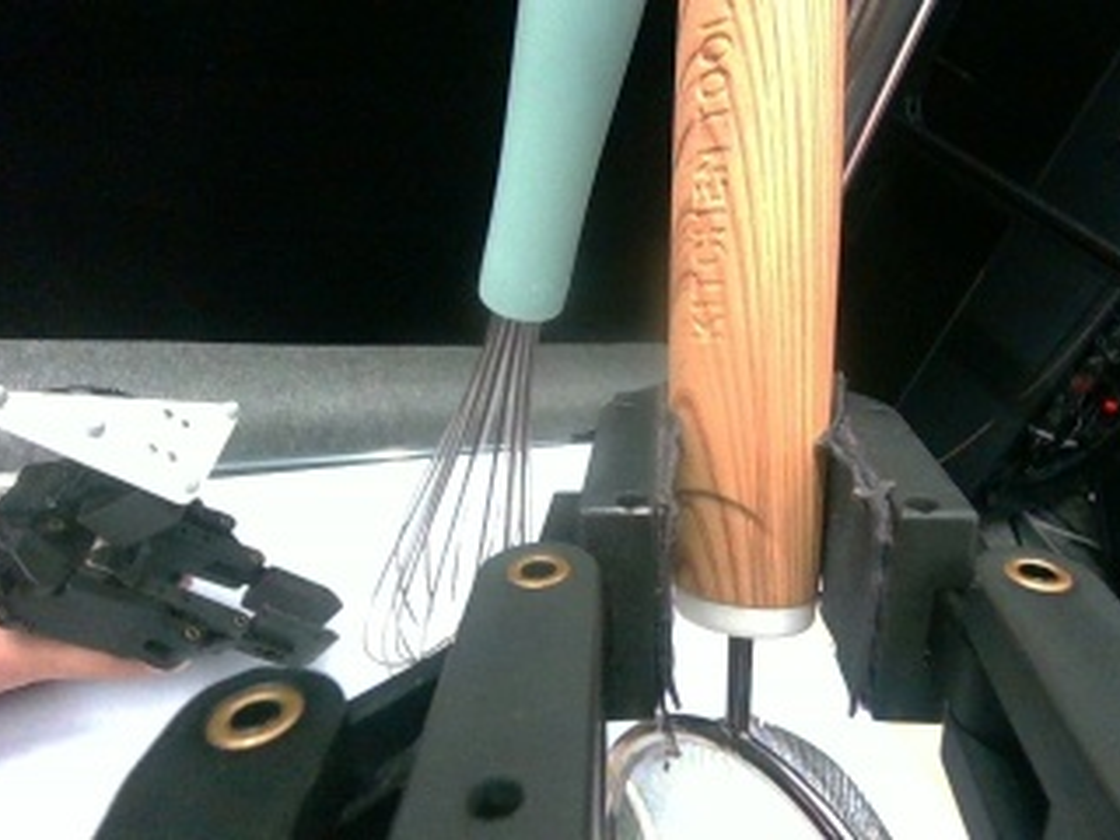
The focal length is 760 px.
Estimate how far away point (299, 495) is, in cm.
46.0
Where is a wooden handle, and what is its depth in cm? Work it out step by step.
Position in the image: (757, 96)
Opposite edges: (673, 315), (831, 319)
Apparent size = √((831 − 673)² + (319 − 315)²) = 158 px
Physical size ≈ 2.0 cm
Depth = focal length × physical size ÷ apparent size = 760 × 2.0 ÷ 158 = 9.6 cm
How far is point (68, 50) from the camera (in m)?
0.91
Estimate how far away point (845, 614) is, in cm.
8.7
